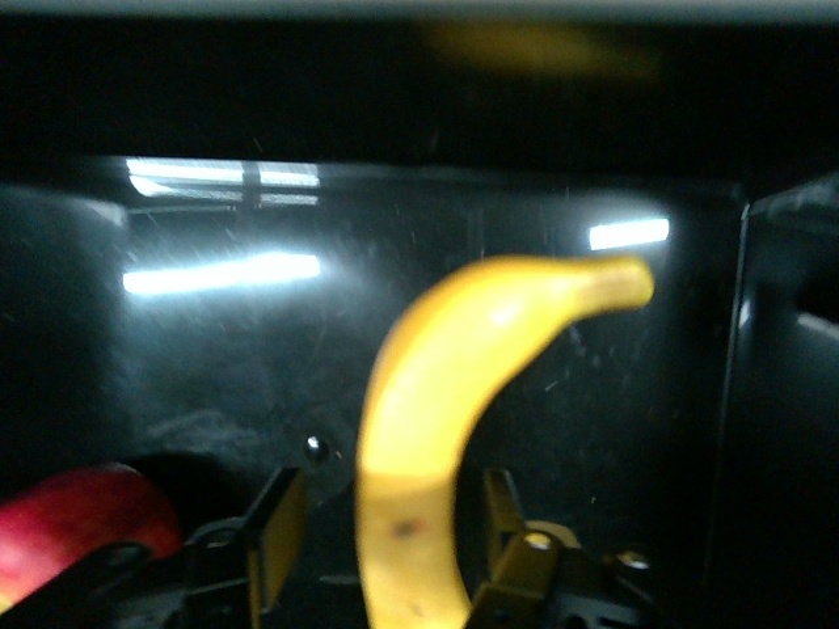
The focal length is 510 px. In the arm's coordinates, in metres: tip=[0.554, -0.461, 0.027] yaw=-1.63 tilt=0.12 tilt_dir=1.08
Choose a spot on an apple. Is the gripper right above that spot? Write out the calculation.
Apple: pixel (83, 510)
Going straight down, the gripper lands at: (391, 512)
Offset right in the picture ≈ -0.096 m
Offset up in the picture ≈ 0.004 m
Picture right, in the arm's axes = (cos(yaw), sin(yaw)) = (cos(-1.63), sin(-1.63)) = (-0.059, -0.998)
Picture up, in the arm's axes = (-sin(yaw), cos(yaw)) = (0.998, -0.059)
Move = offset right × picture right + offset up × picture up = -0.096 × (-0.059, -0.998) + 0.004 × (0.998, -0.059) = (0.010, 0.096) m
Target = tip + move = (0.554, -0.461) + (0.010, 0.096) = (0.564, -0.365) m
Distance to move = √(0.010² + 0.096²) = 0.097 m
Lined up (within 0.02 m)? 0.097 ≥ 0.02, so no
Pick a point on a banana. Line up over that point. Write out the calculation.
Banana: pixel (490, 317)
Going straight down, the gripper lands at: (391, 512)
Offset right in the picture ≈ 0.032 m
Offset up in the picture ≈ 0.063 m
Picture right, in the arm's axes = (cos(yaw), sin(yaw)) = (cos(-1.63), sin(-1.63)) = (-0.059, -0.998)
Picture up, in the arm's axes = (-sin(yaw), cos(yaw)) = (0.998, -0.059)
Move = offset right × picture right + offset up × picture up = 0.032 × (-0.059, -0.998) + 0.063 × (0.998, -0.059) = (0.061, -0.036) m
Target = tip + move = (0.554, -0.461) + (0.061, -0.036) = (0.615, -0.497) m
Distance to move = √(0.061² + (-0.036)²) = 0.071 m
Lined up already (within 0.02 m)? 0.071 ≥ 0.02, so no
